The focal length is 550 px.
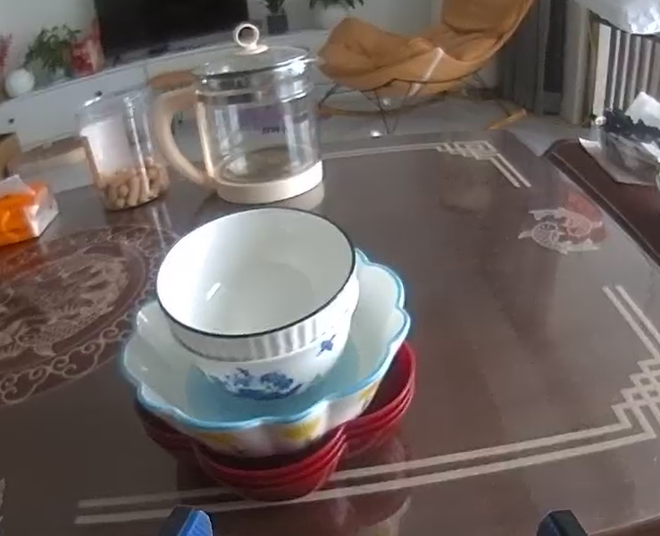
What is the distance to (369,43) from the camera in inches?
89.98

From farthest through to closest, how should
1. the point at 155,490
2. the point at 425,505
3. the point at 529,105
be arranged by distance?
the point at 529,105
the point at 155,490
the point at 425,505

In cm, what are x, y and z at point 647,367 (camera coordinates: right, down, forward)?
(25.2, 7.1, 38.2)

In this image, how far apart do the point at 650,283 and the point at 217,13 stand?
295.3 cm

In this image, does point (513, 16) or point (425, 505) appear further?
point (513, 16)

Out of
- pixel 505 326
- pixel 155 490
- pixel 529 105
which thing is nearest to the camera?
pixel 155 490

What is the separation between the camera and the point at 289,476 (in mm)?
277

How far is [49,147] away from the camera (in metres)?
2.87

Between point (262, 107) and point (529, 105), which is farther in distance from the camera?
point (529, 105)

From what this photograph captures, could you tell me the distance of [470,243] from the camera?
562 mm

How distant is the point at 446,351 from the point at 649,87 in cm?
205.2

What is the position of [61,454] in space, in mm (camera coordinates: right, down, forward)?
(-208, 133, 368)

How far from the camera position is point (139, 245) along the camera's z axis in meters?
0.64

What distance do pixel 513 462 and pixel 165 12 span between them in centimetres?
314.8

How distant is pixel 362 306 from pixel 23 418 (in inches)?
12.10

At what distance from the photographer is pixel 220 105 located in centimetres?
65.3

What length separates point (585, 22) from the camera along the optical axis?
218.6cm

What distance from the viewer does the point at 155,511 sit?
1.049 ft

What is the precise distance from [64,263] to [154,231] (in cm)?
12.0

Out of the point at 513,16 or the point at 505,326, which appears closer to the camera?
the point at 505,326

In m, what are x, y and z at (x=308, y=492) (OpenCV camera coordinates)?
(-0.014, 0.131, 0.305)

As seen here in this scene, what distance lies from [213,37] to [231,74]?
2.62 metres

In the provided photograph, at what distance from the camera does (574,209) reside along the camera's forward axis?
2.025 feet
